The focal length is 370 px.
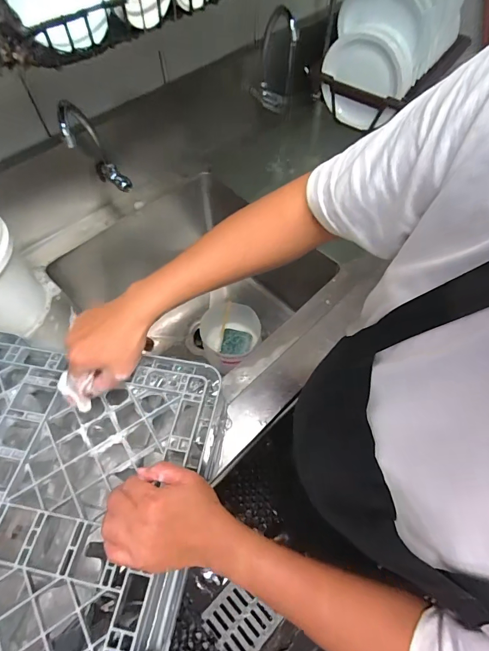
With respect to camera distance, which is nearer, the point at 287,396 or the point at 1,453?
the point at 1,453

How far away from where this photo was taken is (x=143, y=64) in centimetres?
80.8

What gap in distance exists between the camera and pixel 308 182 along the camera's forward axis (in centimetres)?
39.1

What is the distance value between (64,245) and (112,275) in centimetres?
13.8

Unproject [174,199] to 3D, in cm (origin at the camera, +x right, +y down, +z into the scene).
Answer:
(-18.5, -33.3, 99.0)

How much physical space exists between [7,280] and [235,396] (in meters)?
0.461

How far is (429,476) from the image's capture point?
262 mm

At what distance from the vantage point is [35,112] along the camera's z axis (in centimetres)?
72.9

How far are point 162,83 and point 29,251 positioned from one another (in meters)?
0.498

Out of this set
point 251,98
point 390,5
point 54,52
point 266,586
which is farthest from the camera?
point 251,98

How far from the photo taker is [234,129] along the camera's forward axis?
42.36 inches

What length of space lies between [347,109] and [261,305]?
57.2cm

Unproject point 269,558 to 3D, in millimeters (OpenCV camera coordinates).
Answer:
(27, 249, 384)

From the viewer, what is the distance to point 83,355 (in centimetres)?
43.9

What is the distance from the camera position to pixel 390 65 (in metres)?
0.906

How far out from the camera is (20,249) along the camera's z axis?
834 mm

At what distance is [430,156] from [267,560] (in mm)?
407

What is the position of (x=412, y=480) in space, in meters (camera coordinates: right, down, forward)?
(0.130, 0.121, 0.277)

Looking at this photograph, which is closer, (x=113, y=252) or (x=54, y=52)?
(x=54, y=52)

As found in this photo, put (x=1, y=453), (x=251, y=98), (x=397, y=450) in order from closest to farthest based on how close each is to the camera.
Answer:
(x=397, y=450)
(x=1, y=453)
(x=251, y=98)

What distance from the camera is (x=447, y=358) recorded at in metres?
0.251

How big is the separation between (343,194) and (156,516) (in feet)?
1.263

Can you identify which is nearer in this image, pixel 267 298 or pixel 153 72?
pixel 153 72
